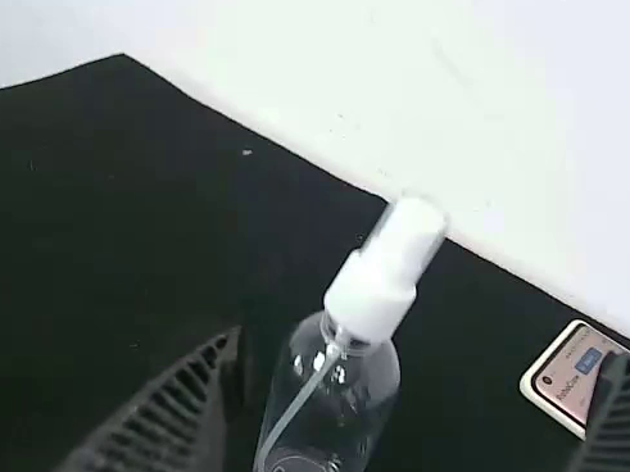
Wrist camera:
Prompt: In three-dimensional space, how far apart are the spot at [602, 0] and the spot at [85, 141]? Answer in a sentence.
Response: The spot at [85, 141] lies at a distance from the spot at [602, 0] of about 338mm.

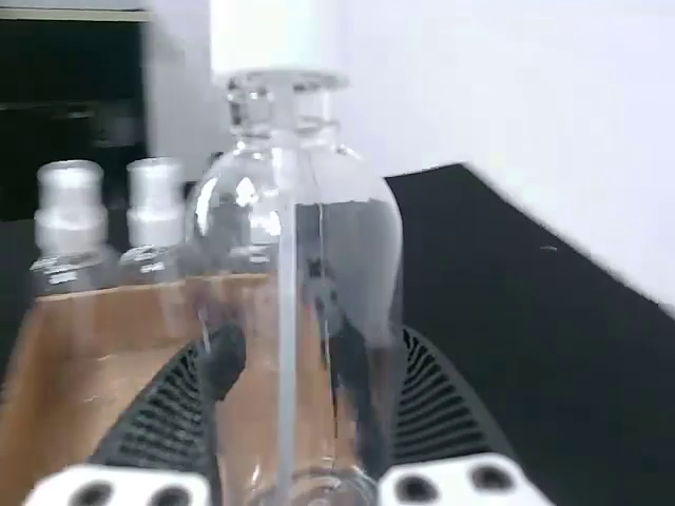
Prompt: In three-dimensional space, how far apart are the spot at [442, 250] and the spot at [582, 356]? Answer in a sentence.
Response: The spot at [582, 356] lies at a distance from the spot at [442, 250] of about 151mm.

